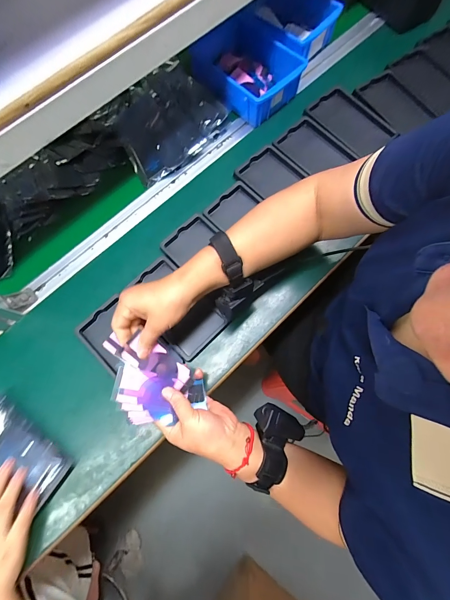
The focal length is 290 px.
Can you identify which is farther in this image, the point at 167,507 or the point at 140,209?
the point at 167,507

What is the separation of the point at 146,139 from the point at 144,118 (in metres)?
0.05

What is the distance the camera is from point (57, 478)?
40.6 cm

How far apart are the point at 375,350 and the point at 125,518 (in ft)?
3.60

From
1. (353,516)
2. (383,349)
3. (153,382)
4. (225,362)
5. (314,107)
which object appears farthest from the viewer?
(314,107)

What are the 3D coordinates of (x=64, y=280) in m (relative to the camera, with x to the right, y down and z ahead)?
(-0.274, -0.034, 0.501)

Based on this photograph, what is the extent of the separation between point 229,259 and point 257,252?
0.04 metres

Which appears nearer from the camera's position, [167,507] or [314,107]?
[314,107]

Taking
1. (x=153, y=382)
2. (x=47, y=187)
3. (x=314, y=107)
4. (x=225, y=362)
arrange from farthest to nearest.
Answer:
(x=314, y=107) → (x=47, y=187) → (x=225, y=362) → (x=153, y=382)

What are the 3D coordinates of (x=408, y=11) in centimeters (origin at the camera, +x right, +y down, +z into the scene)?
(38.4, -60.4, 62.5)

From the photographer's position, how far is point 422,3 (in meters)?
0.61

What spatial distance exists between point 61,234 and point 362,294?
0.50 metres

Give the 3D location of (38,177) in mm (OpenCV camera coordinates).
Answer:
(-330, -216, 523)

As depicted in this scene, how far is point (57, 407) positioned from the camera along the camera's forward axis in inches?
16.78

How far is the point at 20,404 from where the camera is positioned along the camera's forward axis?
16.89 inches

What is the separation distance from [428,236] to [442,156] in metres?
0.07

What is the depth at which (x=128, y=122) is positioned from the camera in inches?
21.76

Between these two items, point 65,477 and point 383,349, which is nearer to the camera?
point 383,349

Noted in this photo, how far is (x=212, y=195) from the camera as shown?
21.81 inches

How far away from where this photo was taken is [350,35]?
63.3 centimetres

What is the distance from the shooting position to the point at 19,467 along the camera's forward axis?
1.335 feet

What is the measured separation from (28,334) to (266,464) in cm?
40.3

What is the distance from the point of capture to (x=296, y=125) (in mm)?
560
